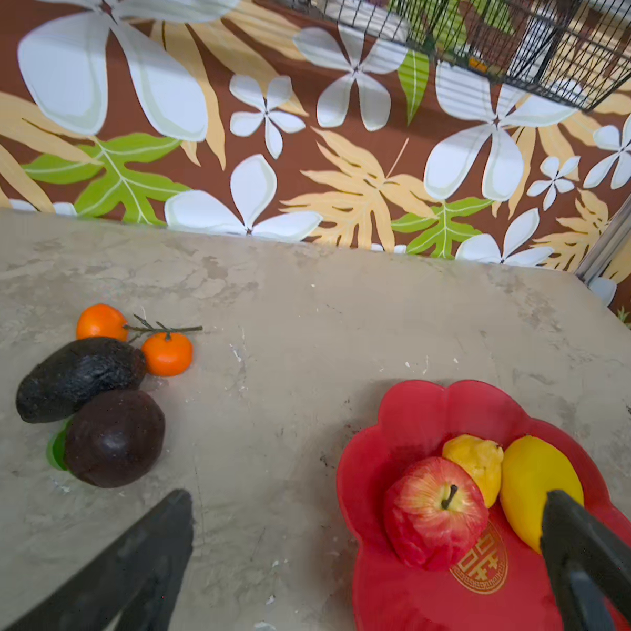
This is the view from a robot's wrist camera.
If you covered the half of the photo that doesn't show the dark avocado at 97,364, which half would stay visible, left or right?
Answer: left
Relative to the dark avocado at 97,364, is a rightward gripper move in the camera view a move away from or toward it?
Answer: away from
